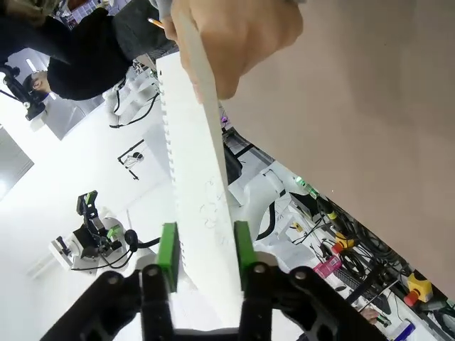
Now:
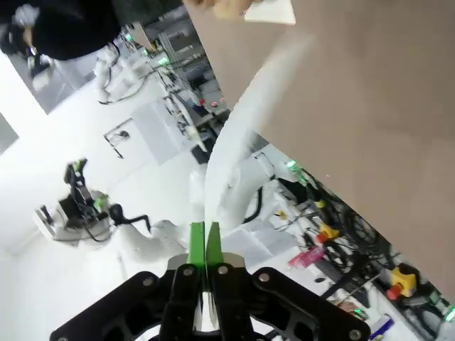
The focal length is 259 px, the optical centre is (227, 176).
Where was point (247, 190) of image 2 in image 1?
[257, 207]
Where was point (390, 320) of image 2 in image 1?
[411, 324]
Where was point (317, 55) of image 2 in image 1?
[308, 74]
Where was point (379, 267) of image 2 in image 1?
[396, 274]
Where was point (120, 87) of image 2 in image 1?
[129, 109]
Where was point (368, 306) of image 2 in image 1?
[388, 312]
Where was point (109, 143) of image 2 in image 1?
[124, 166]
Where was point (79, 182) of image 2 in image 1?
[92, 213]
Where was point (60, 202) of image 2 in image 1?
[75, 232]
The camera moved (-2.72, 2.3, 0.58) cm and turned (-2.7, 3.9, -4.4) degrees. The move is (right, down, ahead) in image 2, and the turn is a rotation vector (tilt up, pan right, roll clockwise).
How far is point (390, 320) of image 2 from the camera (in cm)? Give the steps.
Same point in image 1: (411, 324)
Lens distortion: too large to triangulate
Depth by eye ≈ 70.5 cm
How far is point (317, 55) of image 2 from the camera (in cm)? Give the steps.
Same point in image 1: (308, 74)
Lens distortion: too large to triangulate
Depth by eye ≈ 33.3 cm
